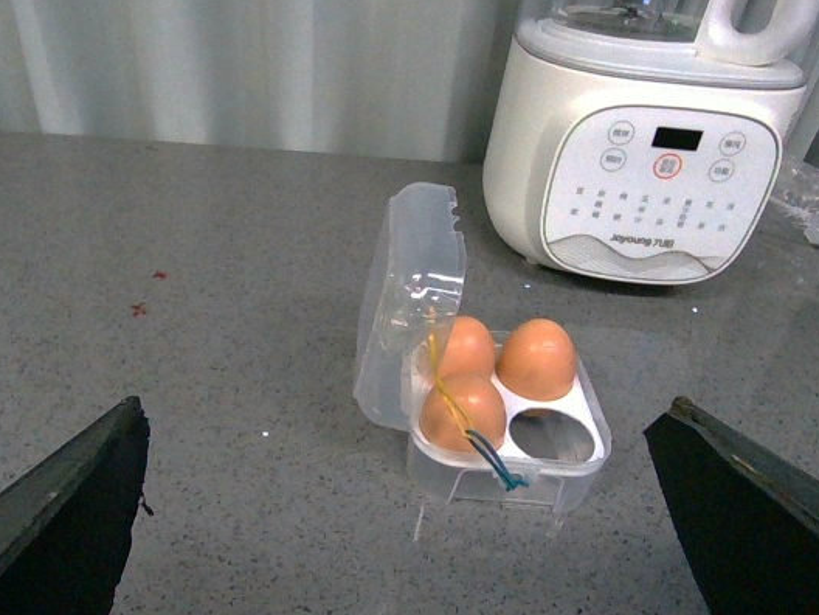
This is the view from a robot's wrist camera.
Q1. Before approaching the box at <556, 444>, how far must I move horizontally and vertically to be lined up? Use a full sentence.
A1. To center the box at <556, 444> on the tool axis, the gripper moves 10.1 cm to the right and 15.8 cm down.

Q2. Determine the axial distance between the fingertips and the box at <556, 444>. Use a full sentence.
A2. The remaining forward travel before the fingers are even with the box at <556, 444> is 15.8 cm.

